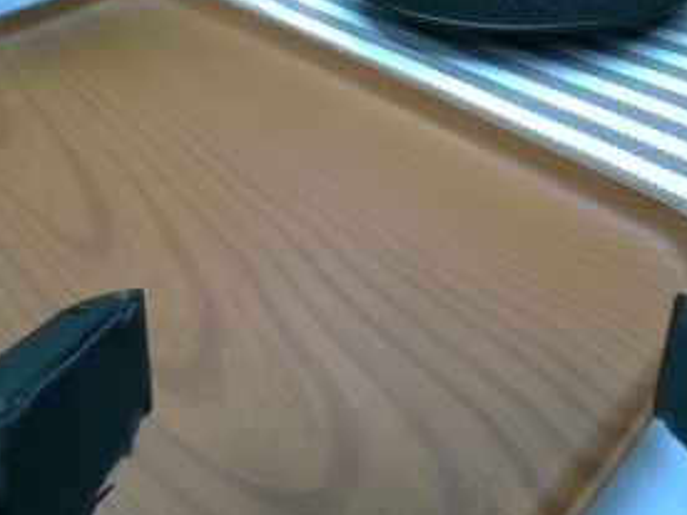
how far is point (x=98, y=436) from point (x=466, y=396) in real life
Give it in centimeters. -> 10.0
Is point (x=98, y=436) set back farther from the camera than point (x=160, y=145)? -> No
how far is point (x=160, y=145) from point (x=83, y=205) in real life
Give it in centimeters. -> 4.3
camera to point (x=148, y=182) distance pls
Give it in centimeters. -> 21.8
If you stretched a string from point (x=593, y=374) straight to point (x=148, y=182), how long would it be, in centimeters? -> 17.5
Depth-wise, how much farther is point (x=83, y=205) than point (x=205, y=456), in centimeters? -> 7.2
